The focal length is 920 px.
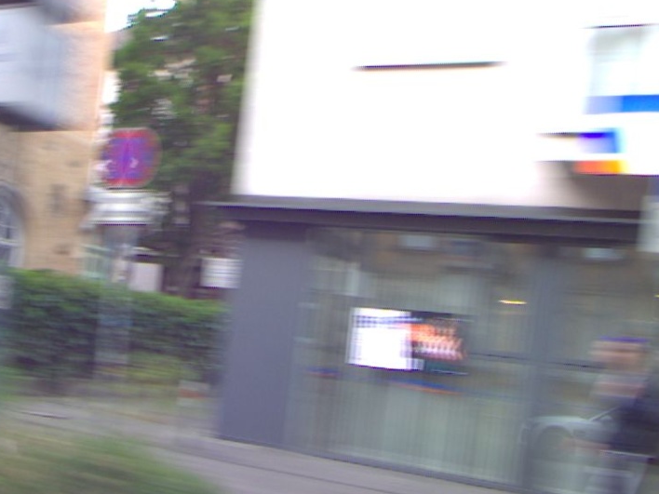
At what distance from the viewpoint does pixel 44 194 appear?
19.3 m

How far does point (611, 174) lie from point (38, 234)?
13245mm

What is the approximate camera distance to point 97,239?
2159cm

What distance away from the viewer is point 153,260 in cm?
3072

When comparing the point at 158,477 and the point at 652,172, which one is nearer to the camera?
the point at 158,477

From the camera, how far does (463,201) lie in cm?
1133

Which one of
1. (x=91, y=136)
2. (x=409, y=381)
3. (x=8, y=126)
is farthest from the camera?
(x=91, y=136)

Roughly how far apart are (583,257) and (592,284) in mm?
312

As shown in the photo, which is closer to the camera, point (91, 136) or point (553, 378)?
point (553, 378)

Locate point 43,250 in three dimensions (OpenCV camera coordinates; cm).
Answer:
(-620, 6, 1931)

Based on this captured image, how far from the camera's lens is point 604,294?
10950 mm

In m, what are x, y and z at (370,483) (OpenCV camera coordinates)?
(0.44, 2.46, 9.91)

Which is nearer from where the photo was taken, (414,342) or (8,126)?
(8,126)

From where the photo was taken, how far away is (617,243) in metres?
10.6

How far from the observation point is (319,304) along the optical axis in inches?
555

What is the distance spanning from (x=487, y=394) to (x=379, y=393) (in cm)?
319

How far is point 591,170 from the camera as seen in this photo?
30.7 ft

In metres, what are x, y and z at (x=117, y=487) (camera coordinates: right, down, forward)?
(-1.48, 1.62, 6.20)

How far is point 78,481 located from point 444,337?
237 inches

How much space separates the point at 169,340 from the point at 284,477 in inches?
399

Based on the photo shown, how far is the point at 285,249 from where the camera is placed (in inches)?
473

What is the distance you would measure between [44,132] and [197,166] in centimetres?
1796

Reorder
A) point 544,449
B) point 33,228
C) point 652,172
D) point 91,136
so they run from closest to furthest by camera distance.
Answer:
point 652,172 → point 544,449 → point 33,228 → point 91,136
